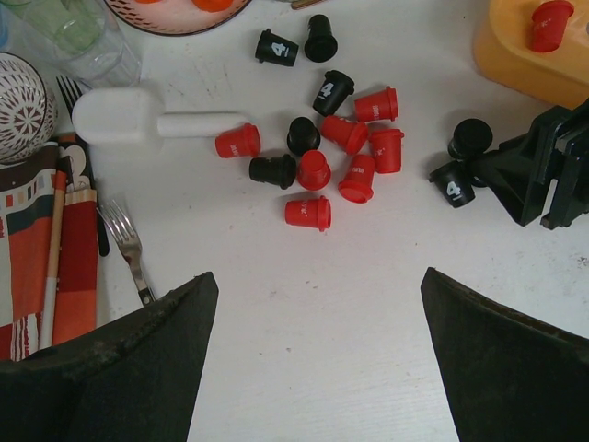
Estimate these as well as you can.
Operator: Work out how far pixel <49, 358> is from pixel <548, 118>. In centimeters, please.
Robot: 28.6
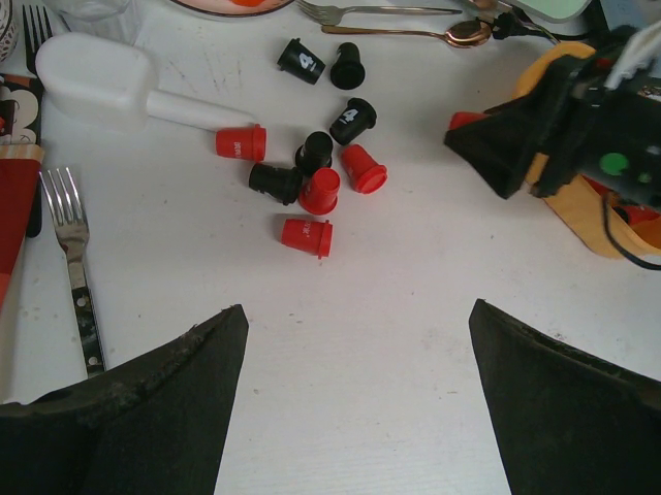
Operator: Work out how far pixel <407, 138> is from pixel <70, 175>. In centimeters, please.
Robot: 32.9
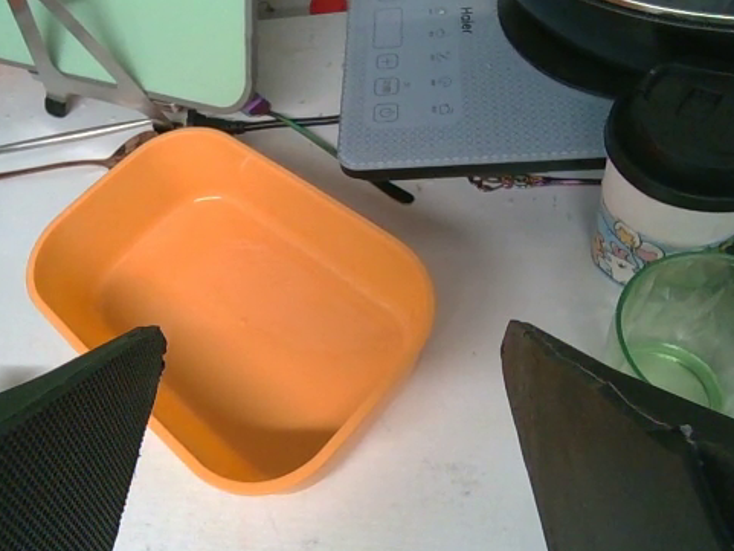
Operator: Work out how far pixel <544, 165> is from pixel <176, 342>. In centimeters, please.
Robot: 26.7
